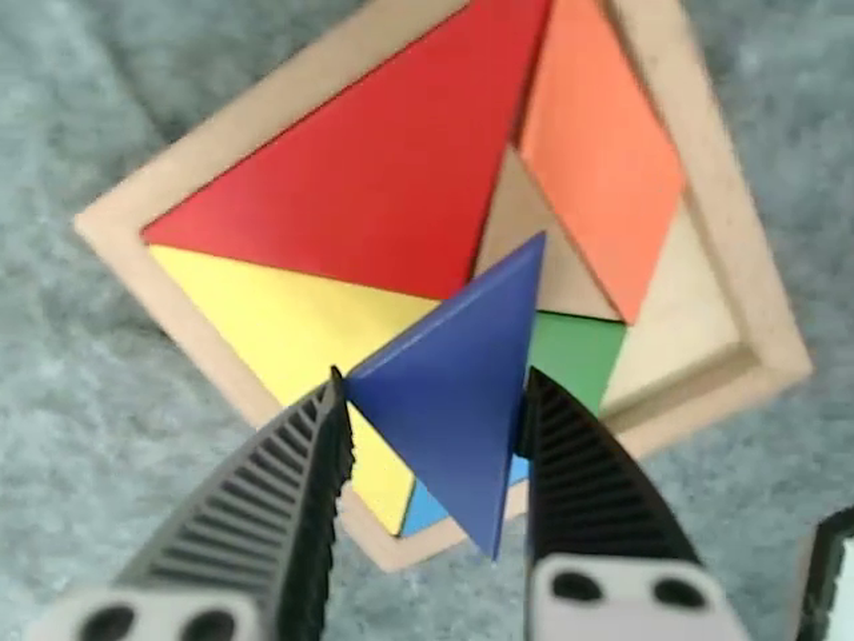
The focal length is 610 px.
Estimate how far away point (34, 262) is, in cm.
12.4
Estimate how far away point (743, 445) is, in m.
0.149
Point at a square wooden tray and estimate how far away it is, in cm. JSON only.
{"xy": [114, 221], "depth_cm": 11.2}
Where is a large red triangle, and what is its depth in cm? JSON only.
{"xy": [375, 160], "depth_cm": 10.9}
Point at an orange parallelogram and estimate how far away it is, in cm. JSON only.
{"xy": [601, 148], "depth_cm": 10.9}
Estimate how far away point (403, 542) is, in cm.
15.3
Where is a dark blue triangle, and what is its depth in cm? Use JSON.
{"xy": [454, 387], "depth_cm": 11.5}
